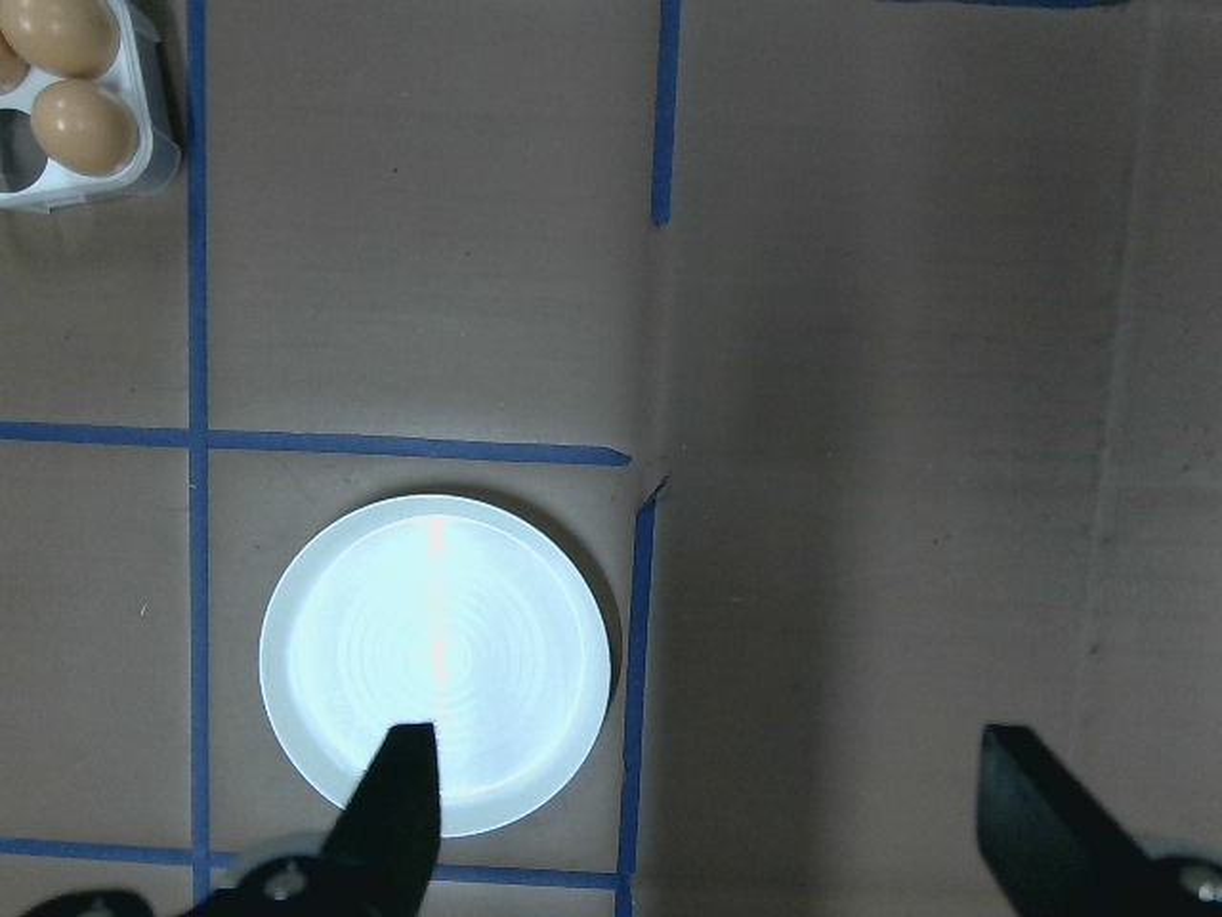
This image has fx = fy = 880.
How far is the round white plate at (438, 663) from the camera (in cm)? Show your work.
Real size ≈ 18.6 cm
Edge pixels: (265, 613), (607, 709)
Apparent size = √((607 - 265)² + (709 - 613)²) = 355 px
Depth = focal length × real size / apparent size = 880 × 18.6 / 355 = 46.1 cm
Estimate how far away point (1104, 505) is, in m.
0.460
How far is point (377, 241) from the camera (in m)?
0.455
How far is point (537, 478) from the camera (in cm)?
46.6
